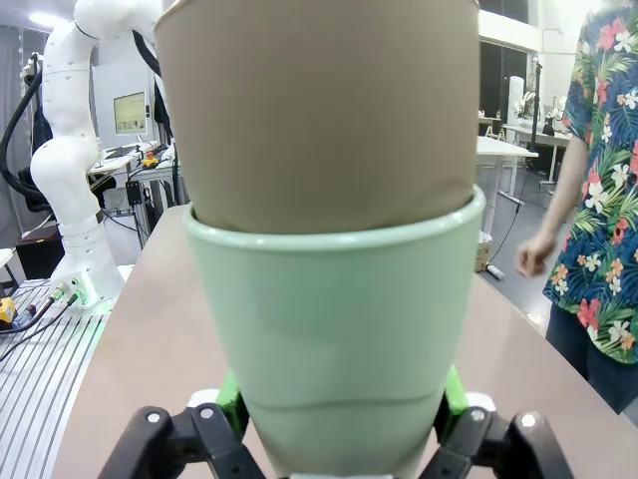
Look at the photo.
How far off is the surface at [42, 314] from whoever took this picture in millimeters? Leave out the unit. 631
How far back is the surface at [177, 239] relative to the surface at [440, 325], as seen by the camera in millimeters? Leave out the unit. 672
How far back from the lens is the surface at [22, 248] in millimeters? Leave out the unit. 1720
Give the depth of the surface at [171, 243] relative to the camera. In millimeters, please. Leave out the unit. 727
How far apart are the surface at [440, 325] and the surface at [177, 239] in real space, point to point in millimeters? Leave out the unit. 753
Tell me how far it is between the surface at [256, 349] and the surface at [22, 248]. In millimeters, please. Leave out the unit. 2492
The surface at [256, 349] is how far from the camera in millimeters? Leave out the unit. 77
